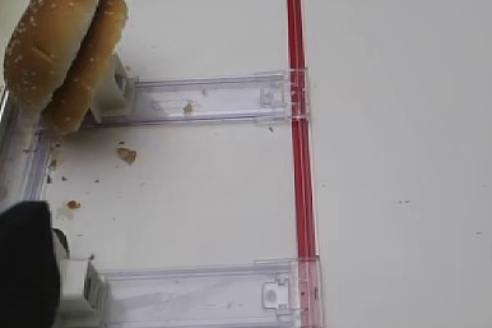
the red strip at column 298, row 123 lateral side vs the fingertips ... right
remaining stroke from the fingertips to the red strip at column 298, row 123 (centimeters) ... 25
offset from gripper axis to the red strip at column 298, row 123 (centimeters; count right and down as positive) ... (1, 9)
